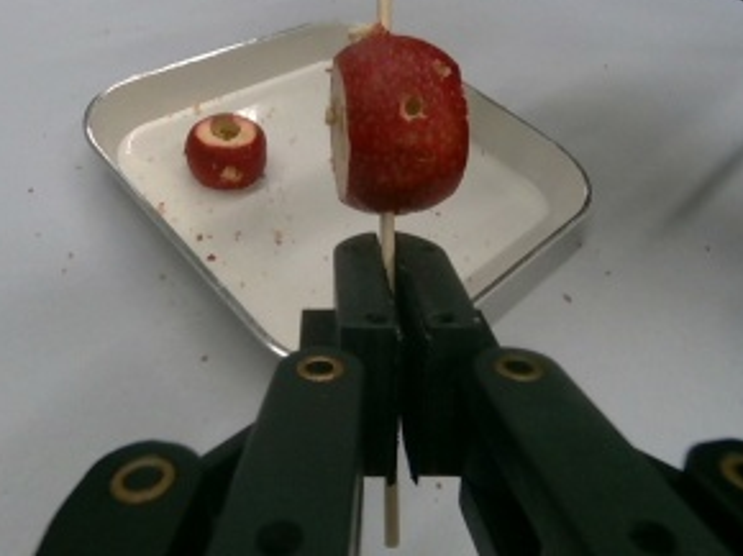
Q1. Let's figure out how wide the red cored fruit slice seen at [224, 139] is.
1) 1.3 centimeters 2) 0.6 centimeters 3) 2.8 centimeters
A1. 3) 2.8 centimeters

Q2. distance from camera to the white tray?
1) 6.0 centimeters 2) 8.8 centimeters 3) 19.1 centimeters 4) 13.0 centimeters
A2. 3) 19.1 centimeters

